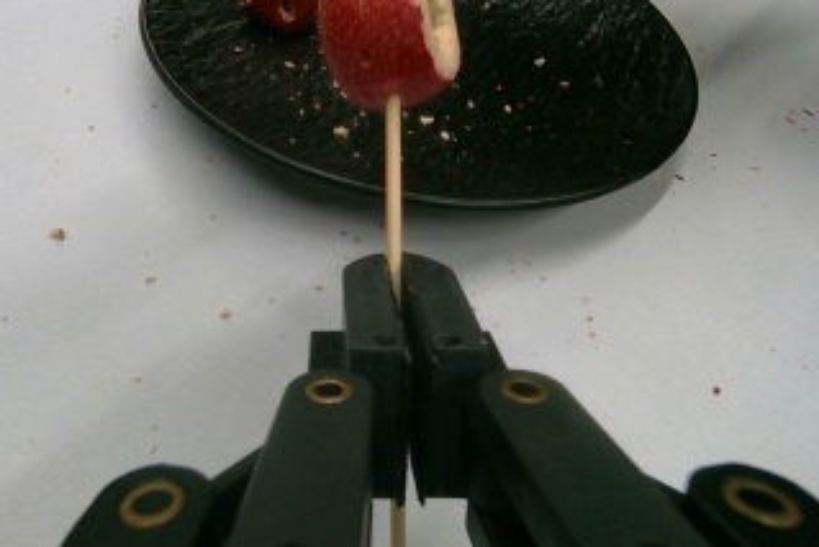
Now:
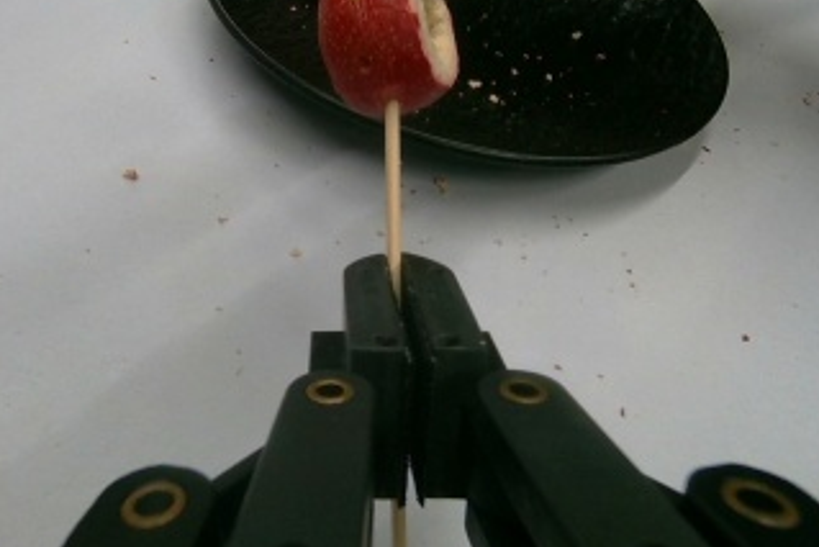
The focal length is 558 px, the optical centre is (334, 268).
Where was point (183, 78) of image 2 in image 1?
[123, 126]
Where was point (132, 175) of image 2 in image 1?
[58, 235]
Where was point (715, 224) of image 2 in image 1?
[686, 261]
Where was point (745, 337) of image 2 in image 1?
[716, 391]
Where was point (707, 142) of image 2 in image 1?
[680, 170]
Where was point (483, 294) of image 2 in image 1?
hidden
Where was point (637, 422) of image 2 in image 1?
hidden
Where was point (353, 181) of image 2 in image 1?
[292, 232]
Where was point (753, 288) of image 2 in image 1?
[727, 333]
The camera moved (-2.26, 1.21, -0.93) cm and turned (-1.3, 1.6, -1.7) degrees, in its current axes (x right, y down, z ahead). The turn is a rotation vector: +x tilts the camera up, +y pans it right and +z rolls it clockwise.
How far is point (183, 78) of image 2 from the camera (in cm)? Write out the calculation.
In image 1: (123, 126)
Lens distortion: small
Corrected for the turn = (123, 126) rotated by (1.3, -1.6, 1.7) degrees = (108, 104)
Disparity in x = 108 - 183 = -75 px
Pixels from centre = 108 - 334 = -226 px
Depth = (focal length * move right - pixels from centre * move ahead) / disparity = (558 * (-2.26) - (-226) * (-0.93)) / (-75) = (-1261.08 - 210.18) / (-75) = -1471.26 / (-75) = 19.6 cm
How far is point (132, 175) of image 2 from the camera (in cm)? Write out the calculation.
In image 1: (58, 235)
Lens distortion: small
Corrected for the turn = (58, 235) rotated by (1.3, -1.6, 1.7) degrees = (39, 213)
Disparity in x = 39 - 132 = -93 px
Pixels from centre = 39 - 334 = -295 px
Depth = (focal length * move right - pixels from centre * move ahead) / disparity = (558 * (-2.26) - (-295) * (-0.93)) / (-93) = (-1261.08 - 274.35) / (-93) = -1535.43 / (-93) = 16.5 cm
